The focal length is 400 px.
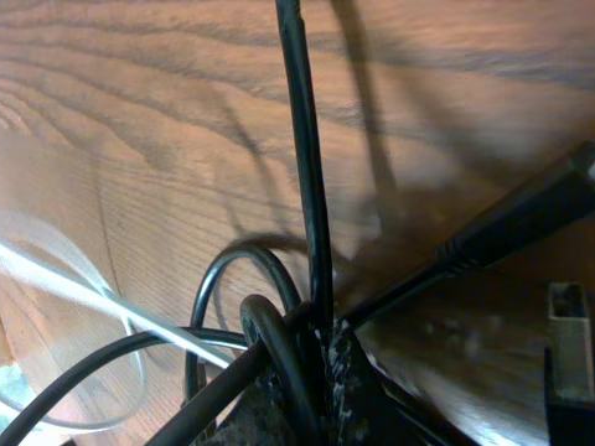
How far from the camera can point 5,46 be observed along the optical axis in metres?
0.258

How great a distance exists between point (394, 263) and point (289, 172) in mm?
36

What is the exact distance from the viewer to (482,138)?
6.9 cm

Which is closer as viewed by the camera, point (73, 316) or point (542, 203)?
point (542, 203)

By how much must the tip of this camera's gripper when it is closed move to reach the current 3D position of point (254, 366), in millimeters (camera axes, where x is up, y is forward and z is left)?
(7, -17, 9)

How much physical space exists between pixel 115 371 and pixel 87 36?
210 millimetres

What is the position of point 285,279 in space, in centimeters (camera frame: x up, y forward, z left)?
(-1.6, 11.2, 0.3)

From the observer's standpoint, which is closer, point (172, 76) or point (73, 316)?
point (172, 76)

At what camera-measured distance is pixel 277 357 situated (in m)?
0.078

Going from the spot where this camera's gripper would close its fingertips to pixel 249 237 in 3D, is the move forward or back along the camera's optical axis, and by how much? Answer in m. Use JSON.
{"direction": "forward", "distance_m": 0.029}

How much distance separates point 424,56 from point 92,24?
0.148 m

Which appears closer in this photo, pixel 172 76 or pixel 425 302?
pixel 425 302

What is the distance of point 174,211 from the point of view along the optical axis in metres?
0.154

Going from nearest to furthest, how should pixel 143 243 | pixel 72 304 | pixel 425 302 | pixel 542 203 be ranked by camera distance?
pixel 542 203
pixel 425 302
pixel 143 243
pixel 72 304

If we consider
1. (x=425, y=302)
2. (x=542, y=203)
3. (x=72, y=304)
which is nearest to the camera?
(x=542, y=203)

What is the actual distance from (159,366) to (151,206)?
93 mm

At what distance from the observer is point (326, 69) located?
0.088m

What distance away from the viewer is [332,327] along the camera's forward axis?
0.306 ft

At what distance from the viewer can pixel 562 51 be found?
0.190 ft

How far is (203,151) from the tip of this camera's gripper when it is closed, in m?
0.074

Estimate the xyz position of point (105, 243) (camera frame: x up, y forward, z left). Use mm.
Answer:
(-11, 219, 104)

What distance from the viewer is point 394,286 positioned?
0.289 feet

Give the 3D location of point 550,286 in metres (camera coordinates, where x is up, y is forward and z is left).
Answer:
(-0.011, 0.067, -0.043)

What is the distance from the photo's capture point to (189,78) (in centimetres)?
12.5

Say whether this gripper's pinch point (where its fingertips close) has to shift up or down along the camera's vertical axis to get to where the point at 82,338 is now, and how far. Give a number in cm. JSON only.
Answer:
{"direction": "down", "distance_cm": 5.7}

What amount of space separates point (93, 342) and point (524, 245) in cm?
31.0

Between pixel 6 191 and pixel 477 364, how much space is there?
43.2 centimetres
